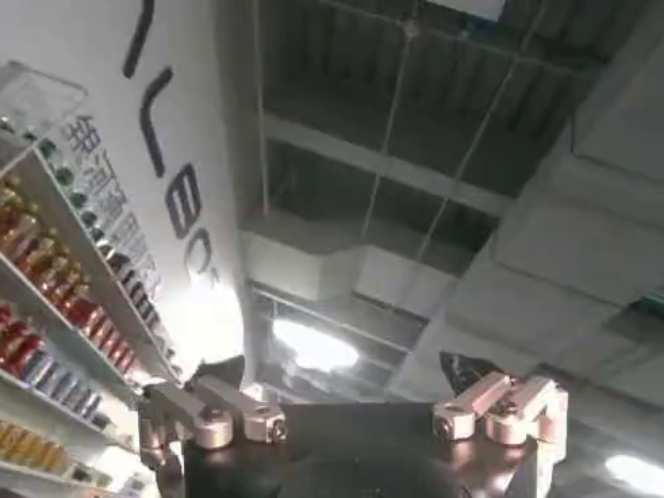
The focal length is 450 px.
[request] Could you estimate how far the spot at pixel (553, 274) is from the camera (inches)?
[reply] 129.8 inches
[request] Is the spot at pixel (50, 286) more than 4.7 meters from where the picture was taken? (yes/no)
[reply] no
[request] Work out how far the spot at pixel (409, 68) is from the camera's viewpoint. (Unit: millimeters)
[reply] 4155 millimeters
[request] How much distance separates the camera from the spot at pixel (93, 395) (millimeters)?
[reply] 2837 millimeters
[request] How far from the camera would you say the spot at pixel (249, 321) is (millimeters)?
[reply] 8676 millimeters
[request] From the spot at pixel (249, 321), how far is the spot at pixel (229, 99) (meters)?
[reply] 5.548 meters
